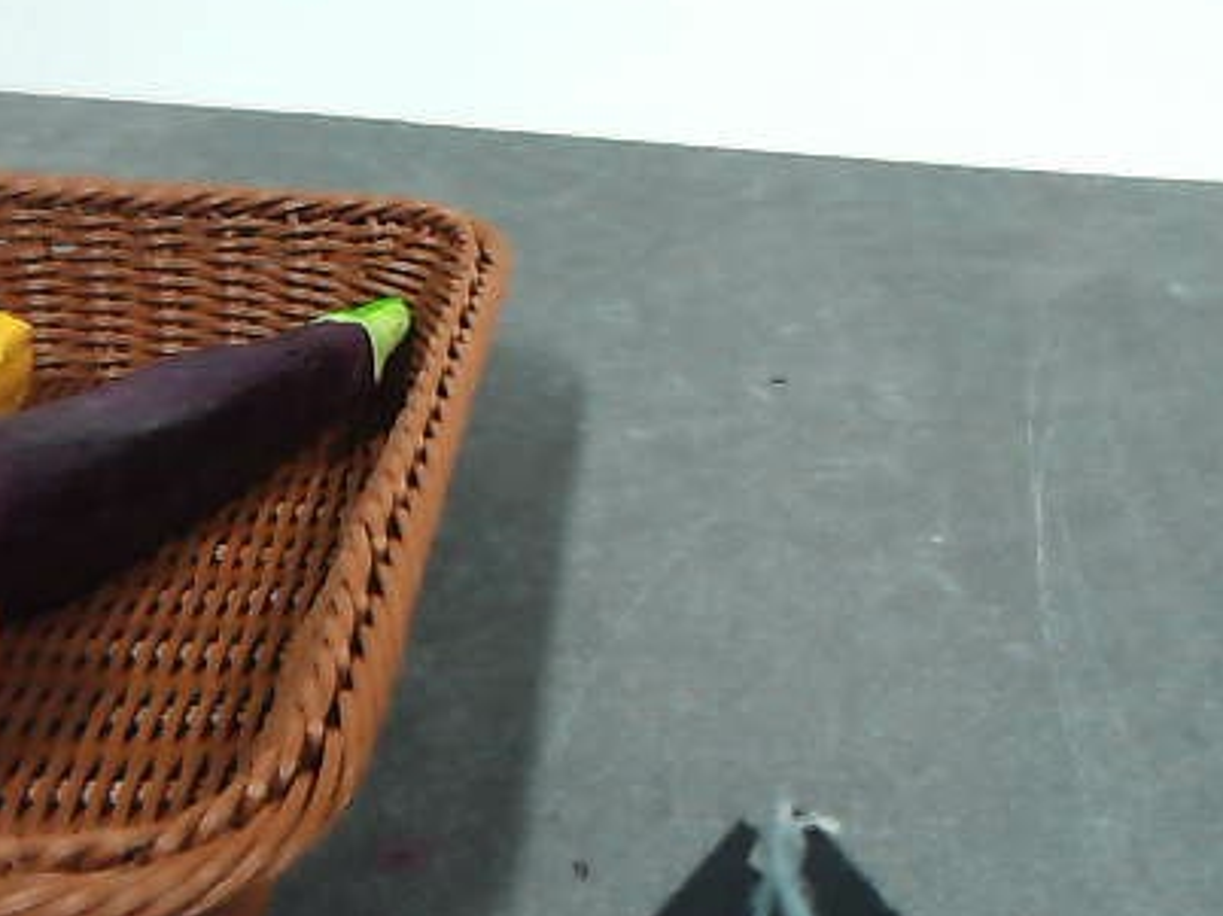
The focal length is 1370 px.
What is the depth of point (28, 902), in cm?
19.0
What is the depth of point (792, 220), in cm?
63.2
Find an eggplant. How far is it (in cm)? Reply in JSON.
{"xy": [129, 461], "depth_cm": 31.2}
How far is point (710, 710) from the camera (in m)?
0.329
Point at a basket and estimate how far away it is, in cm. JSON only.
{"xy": [190, 713], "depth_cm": 30.2}
